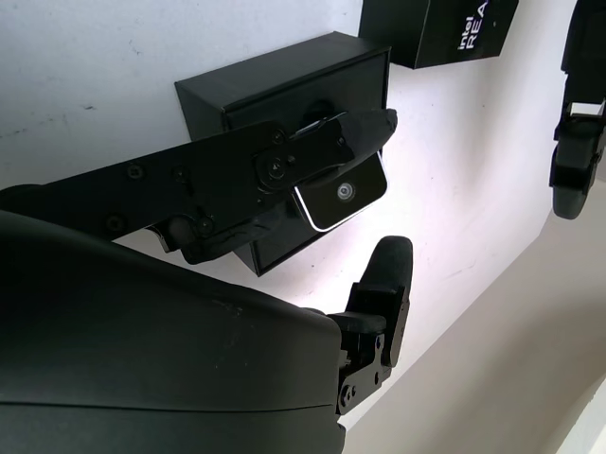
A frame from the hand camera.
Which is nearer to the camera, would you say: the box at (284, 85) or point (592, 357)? The box at (284, 85).
